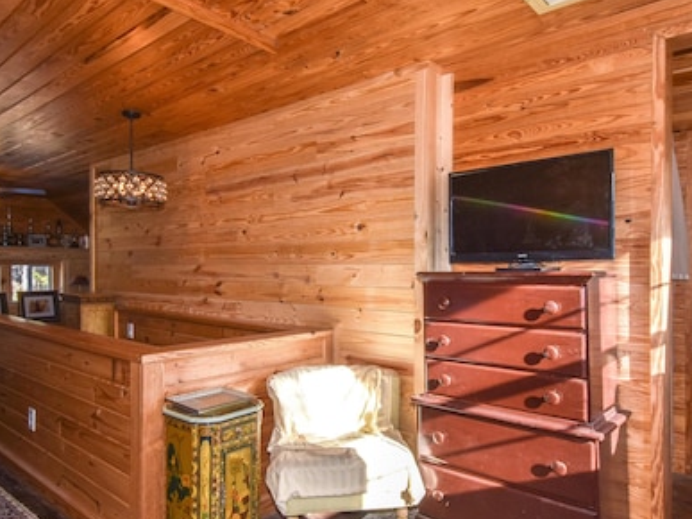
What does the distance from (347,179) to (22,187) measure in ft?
18.3

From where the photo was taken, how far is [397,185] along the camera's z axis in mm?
2971

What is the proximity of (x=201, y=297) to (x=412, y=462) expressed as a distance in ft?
8.29

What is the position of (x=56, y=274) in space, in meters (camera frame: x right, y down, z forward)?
(-4.32, 0.23, 7.57)

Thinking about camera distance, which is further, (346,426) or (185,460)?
(346,426)

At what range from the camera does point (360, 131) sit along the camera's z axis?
3179 mm

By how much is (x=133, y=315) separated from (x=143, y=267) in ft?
1.60

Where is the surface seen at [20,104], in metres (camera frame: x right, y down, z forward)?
(-2.21, -1.04, 3.48)

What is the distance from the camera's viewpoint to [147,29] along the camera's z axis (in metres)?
2.47

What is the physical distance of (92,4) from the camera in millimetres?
2193

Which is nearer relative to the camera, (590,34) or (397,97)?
(590,34)

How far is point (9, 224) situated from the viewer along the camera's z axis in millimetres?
7220

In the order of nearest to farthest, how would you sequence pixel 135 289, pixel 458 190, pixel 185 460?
pixel 185 460 < pixel 458 190 < pixel 135 289

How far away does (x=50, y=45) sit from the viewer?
8.46 feet

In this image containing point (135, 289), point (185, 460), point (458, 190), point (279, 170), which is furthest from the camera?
point (135, 289)

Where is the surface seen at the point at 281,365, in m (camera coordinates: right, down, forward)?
(-0.37, 0.61, 2.89)

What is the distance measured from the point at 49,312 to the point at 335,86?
19.7 feet

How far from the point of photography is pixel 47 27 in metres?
2.38

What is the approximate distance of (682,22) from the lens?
2.24 meters

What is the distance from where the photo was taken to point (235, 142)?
4022 mm

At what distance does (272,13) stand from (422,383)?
194 cm

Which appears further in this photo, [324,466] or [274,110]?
[274,110]

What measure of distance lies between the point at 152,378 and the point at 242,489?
641mm
